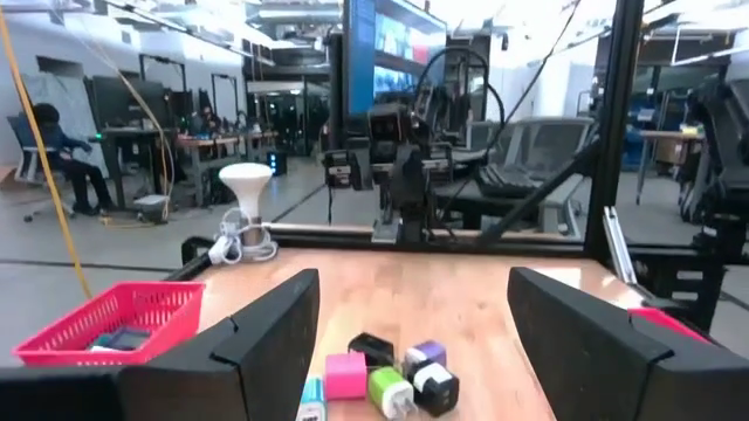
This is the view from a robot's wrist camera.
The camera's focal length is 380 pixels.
What's the pink charger's width? To fit around the pink charger, the fingers should spread 4.0 cm.
How much distance separates the camera from the pink charger? Relative to the camera, the pink charger sits at a depth of 36.0 cm.
